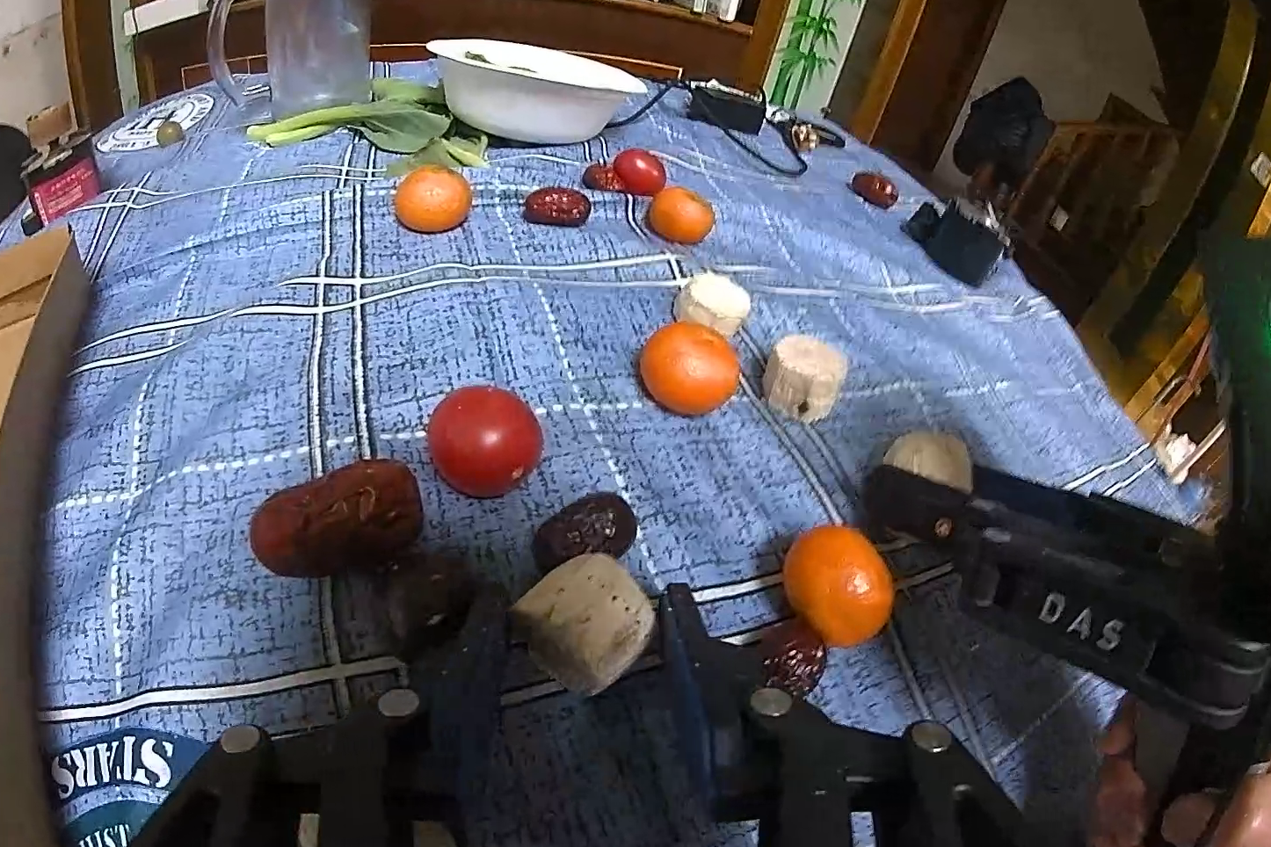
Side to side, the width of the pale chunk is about 28mm.
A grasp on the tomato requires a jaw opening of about 31mm.
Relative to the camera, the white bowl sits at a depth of 262mm.
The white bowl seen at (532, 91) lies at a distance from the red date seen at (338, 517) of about 271mm.
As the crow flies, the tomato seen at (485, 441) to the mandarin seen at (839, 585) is 98mm.
